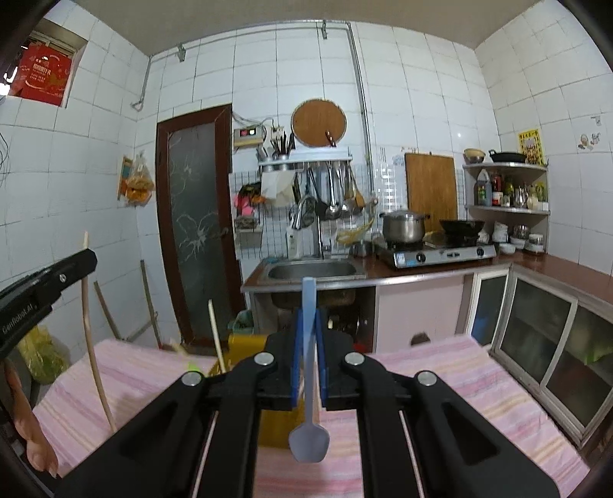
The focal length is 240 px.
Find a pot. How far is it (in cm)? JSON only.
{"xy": [404, 226], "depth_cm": 116.2}
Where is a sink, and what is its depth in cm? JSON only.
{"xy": [312, 270], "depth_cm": 124.8}
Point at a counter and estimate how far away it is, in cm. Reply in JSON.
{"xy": [421, 272], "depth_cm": 104.7}
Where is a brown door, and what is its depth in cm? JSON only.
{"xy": [194, 222], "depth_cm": 158.5}
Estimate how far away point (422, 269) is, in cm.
107.6
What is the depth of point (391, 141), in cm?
146.1
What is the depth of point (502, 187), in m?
1.30
